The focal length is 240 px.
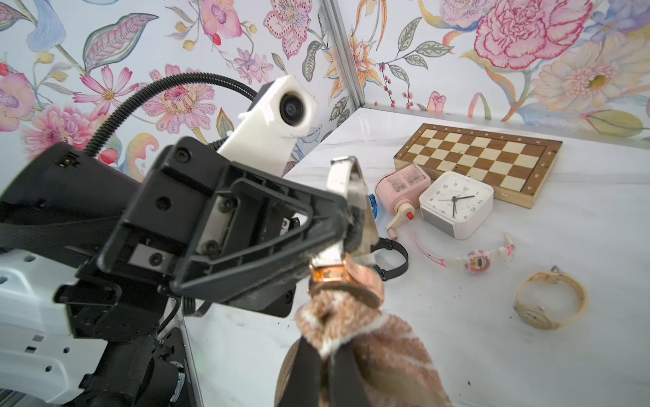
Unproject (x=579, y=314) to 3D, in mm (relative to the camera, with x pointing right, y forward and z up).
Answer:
(279, 269, -113)

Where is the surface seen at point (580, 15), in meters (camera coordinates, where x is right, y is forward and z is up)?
(0.390, 0.355, 0.266)

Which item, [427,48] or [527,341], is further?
[427,48]

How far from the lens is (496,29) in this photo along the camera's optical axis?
438 mm

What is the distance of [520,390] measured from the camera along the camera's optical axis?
0.838ft

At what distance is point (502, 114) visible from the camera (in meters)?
0.521

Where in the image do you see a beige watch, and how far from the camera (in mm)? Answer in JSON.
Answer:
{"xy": [548, 303], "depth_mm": 289}

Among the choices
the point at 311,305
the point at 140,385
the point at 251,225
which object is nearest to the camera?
the point at 311,305

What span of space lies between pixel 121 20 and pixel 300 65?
1.331 feet

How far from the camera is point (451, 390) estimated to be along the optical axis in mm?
275

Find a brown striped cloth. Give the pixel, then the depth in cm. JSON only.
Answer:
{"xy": [375, 343], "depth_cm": 8.2}

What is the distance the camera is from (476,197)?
14.61 inches

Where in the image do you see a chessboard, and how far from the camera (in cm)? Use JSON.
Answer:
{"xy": [478, 158], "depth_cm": 42.6}

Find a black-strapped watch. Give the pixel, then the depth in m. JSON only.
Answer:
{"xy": [394, 258], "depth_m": 0.399}

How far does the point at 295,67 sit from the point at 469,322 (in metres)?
0.683

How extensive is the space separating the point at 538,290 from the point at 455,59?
46.0 centimetres

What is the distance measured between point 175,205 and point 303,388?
8.9 centimetres

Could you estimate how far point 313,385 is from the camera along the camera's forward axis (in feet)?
0.209

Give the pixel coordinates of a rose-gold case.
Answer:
[342,280]

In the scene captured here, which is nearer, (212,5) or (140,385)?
(140,385)

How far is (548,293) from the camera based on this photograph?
0.295 m

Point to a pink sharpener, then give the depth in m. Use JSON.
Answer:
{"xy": [401, 188], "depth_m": 0.419}

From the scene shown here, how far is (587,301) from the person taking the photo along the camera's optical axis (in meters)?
0.274
